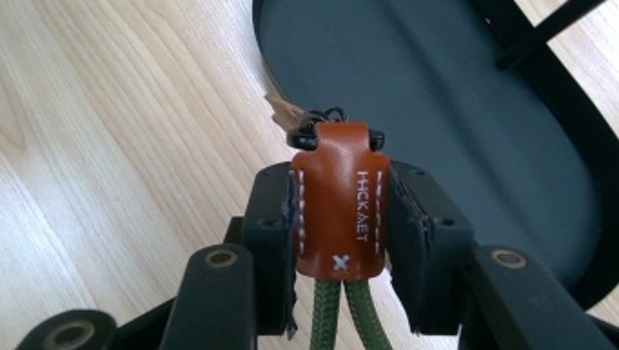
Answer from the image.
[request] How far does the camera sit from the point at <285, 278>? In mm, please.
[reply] Around 77mm.
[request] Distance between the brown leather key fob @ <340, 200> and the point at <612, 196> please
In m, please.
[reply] 0.248m
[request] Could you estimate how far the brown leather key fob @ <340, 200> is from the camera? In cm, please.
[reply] That's 9.3cm.
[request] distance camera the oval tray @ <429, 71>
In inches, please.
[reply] 10.7in.
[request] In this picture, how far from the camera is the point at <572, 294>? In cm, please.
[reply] I'd say 25.1cm.
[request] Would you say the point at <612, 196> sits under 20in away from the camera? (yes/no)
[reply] Yes.
